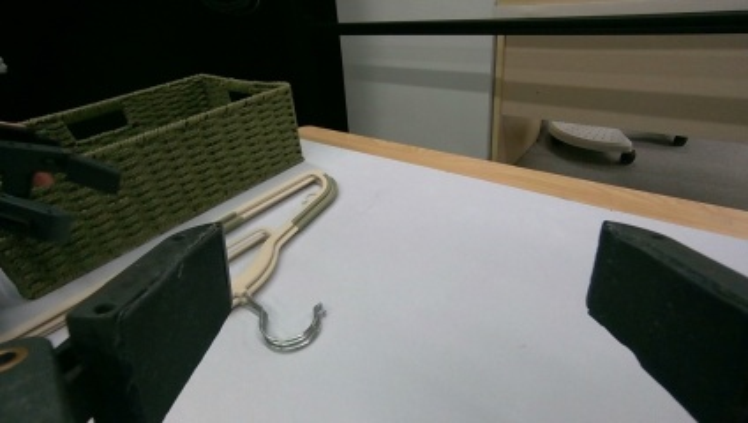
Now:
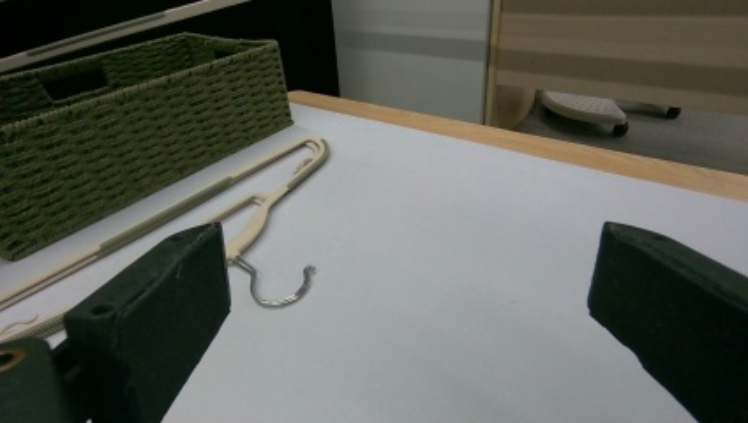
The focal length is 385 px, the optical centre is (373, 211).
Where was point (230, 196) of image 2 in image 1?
[242, 234]
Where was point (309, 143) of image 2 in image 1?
[318, 180]
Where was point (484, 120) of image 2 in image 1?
[490, 155]
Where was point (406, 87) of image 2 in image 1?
[413, 118]
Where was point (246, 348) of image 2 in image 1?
[257, 391]
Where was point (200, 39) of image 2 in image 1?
[216, 80]
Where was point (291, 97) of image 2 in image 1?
[302, 133]
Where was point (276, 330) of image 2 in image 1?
[286, 373]
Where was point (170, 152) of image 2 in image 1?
[185, 191]
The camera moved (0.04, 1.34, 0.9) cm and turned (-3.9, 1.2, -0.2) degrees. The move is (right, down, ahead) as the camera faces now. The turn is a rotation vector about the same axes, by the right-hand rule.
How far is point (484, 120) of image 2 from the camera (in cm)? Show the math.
In image 1: (490, 155)
Lens distortion: small
Without the rotation = (490, 155) rotated by (3.9, -1.2, 0.2) degrees = (483, 129)
Shift in y = 129 - 120 = 9 px, too small to triangulate
Depth by eye ≈ 158.9 cm
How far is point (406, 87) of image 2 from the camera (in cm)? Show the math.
In image 1: (413, 118)
Lens distortion: small
Without the rotation = (413, 118) rotated by (3.9, -1.2, 0.2) degrees = (406, 90)
Shift in y = 90 - 87 = 3 px, too small to triangulate
Depth by eye ≈ 168.8 cm
